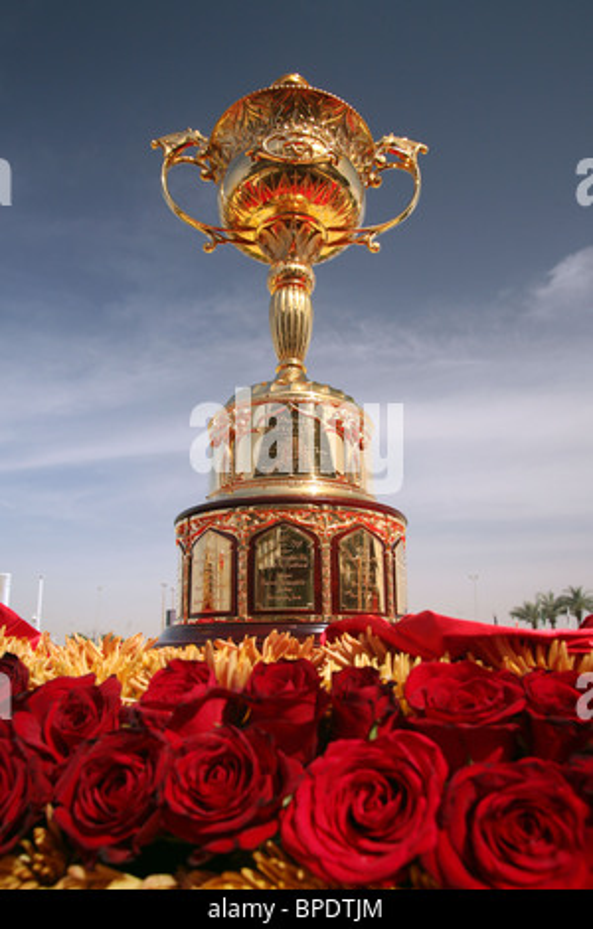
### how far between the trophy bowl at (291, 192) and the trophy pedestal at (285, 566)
16.9 in

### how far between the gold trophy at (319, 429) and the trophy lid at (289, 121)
14.4 in

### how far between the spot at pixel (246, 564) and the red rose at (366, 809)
22.6 in

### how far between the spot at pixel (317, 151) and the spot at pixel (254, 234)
5.1 in

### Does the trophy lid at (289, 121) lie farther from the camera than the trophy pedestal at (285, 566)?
Yes

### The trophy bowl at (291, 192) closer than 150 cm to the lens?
Yes

